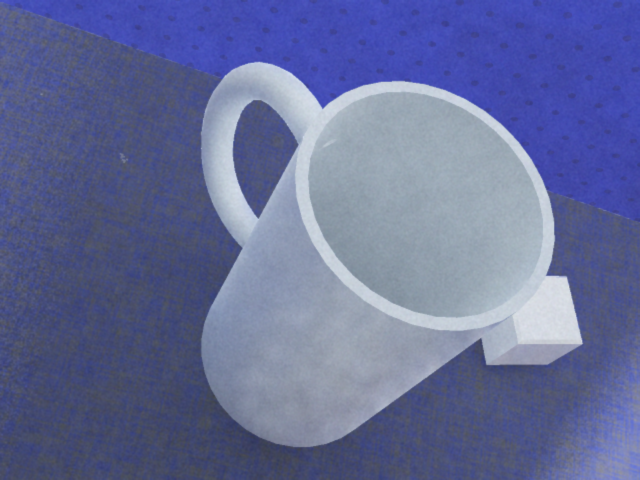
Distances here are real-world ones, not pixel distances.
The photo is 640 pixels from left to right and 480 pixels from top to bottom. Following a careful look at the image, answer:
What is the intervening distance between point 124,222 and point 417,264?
102 mm

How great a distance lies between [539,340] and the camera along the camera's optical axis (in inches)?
11.82

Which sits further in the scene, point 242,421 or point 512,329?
point 512,329

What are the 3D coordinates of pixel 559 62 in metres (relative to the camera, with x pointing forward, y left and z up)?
(0.780, -0.214, 0.158)

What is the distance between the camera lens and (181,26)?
826 mm

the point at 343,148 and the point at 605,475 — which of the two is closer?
the point at 343,148

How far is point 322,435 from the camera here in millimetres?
272

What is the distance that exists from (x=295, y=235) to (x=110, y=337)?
0.110 metres

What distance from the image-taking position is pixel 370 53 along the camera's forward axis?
2.667ft

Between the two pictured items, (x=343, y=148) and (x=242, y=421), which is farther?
(x=242, y=421)

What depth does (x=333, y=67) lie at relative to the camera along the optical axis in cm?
83.9

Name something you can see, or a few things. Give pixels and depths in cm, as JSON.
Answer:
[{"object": "mug", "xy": [393, 225], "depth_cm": 27.0}]

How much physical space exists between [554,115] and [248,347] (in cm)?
66.5

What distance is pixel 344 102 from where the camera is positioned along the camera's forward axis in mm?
208

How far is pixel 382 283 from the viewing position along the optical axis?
293 mm

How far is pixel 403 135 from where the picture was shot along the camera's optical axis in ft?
0.766

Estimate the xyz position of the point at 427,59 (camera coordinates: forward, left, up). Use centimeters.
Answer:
(80.6, -9.9, 16.6)

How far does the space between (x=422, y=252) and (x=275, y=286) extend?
0.069m
